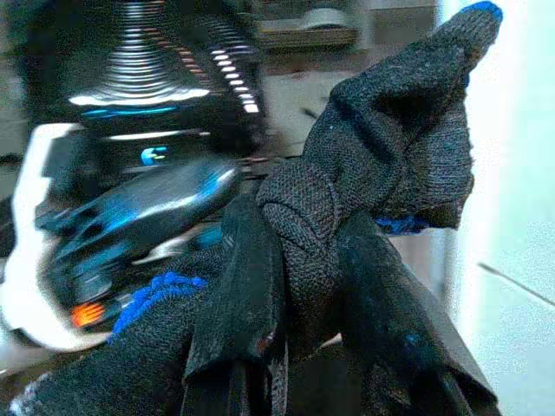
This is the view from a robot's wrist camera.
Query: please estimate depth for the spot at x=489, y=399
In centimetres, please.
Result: Approximately 5.7cm.
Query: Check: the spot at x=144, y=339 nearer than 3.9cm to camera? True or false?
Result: False
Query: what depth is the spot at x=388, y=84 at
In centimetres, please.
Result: Maybe 9.2cm.
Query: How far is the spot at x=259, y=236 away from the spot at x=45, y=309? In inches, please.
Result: About 4.5in.
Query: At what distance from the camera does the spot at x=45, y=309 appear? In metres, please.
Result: Depth: 0.138m.
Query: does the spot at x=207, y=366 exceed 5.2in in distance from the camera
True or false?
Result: False
